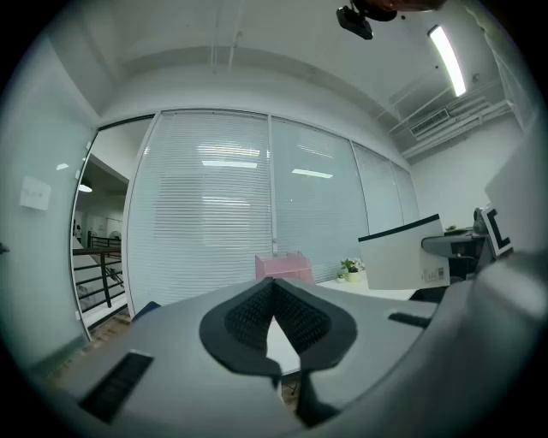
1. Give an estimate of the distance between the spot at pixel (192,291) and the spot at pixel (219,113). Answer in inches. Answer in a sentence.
Between the spot at pixel (192,291) and the spot at pixel (219,113), the distance is 61.3 inches.
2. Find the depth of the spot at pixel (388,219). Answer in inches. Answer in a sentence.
As far as I can tell, the spot at pixel (388,219) is 57.0 inches from the camera.
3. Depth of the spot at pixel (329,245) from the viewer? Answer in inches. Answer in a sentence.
Measured from the camera, the spot at pixel (329,245) is 41.8 inches away.
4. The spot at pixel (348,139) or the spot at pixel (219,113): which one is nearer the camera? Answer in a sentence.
Between the spot at pixel (348,139) and the spot at pixel (219,113), the one that comes first in depth is the spot at pixel (219,113).
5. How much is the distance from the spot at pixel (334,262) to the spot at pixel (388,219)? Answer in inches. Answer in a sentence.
The distance separating the spot at pixel (334,262) and the spot at pixel (388,219) is roughly 46.6 inches.
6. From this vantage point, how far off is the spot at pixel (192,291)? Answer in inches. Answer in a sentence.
The spot at pixel (192,291) lies at roughly 27.9 inches from the camera.
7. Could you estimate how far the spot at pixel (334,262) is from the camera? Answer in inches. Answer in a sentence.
Measured from the camera, the spot at pixel (334,262) is 41.3 inches away.
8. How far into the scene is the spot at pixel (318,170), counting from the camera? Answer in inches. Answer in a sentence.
The estimated depth of the spot at pixel (318,170) from the camera is 46.8 inches.
